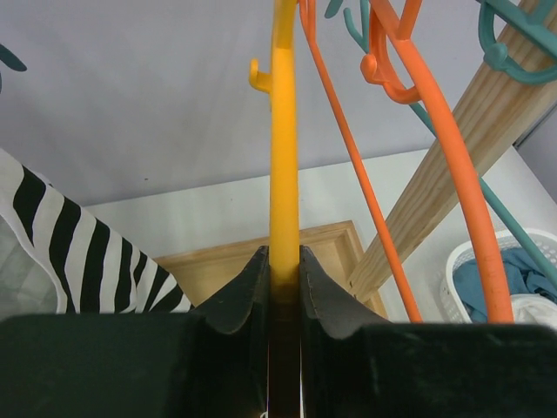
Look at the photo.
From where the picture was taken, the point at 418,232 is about 34 cm away.
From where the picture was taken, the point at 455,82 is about 63 cm away.
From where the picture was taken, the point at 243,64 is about 49 cm away.
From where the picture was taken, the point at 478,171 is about 25 cm away.
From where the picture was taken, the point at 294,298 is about 12 cm away.
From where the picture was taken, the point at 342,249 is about 63 cm away.
